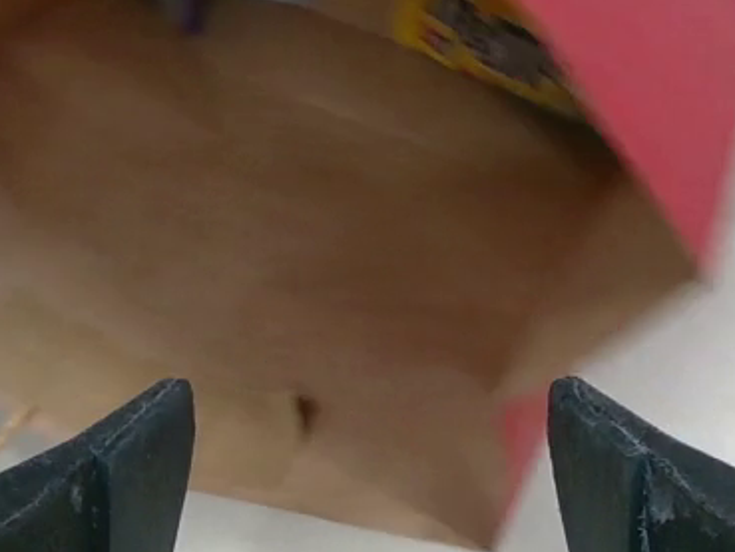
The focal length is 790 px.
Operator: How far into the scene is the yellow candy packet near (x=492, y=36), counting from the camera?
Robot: 37.7 centimetres
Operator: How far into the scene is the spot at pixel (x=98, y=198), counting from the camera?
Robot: 36.2 centimetres
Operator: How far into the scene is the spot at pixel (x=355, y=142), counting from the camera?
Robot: 39.7 centimetres
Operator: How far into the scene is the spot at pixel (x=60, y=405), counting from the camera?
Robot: 30.6 centimetres
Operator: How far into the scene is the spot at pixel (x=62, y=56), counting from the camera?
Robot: 38.4 centimetres
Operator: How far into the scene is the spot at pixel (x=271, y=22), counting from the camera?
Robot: 42.9 centimetres
